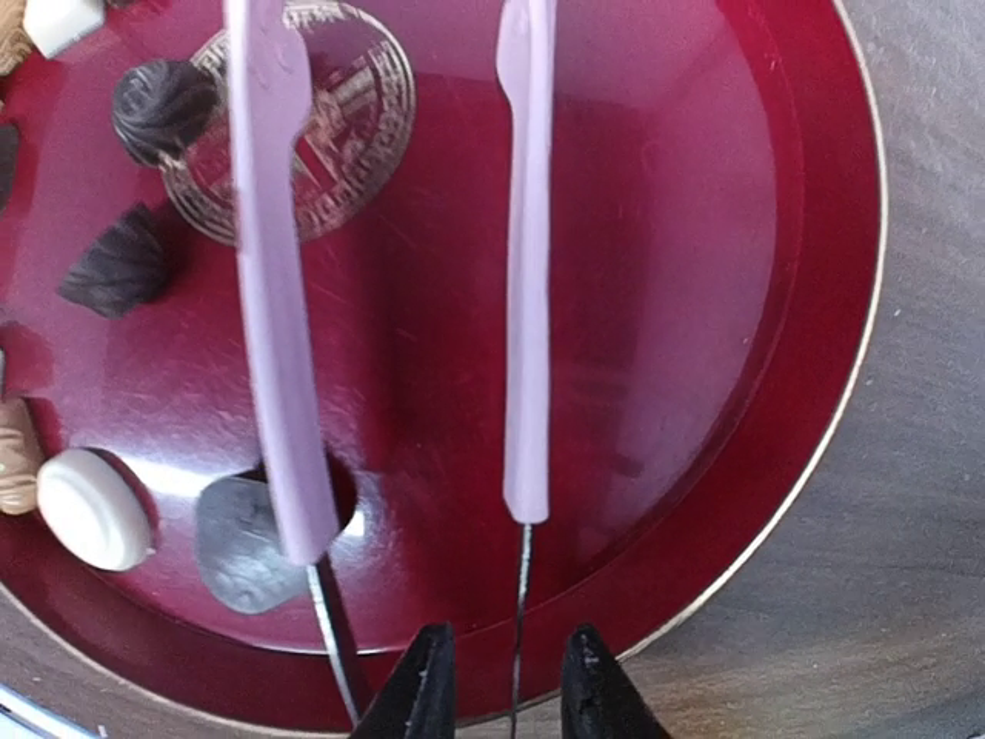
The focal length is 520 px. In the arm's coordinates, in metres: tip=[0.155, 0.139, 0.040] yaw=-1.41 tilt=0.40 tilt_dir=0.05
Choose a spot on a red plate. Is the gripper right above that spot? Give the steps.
Red plate: pixel (719, 191)
Where the gripper would land: (502, 583)
Gap right in the image ≈ 0.057 m
Gap up in the image ≈ 0.098 m
Image right, in the arm's axes = (cos(yaw), sin(yaw)) = (cos(-1.41), sin(-1.41)) = (0.160, -0.987)
Image up, in the arm's axes = (-sin(yaw), cos(yaw)) = (0.987, 0.160)
Move = gap right × image right + gap up × image up = 0.057 × (0.160, -0.987) + 0.098 × (0.987, 0.160) = (0.106, -0.041) m
New position = tip + move = (0.155, 0.139) + (0.106, -0.041) = (0.261, 0.098) m
Distance to move = √(0.106² + (-0.041)²) = 0.114 m
Lined up (within 0.02 m)? 0.114 ≥ 0.02, so no
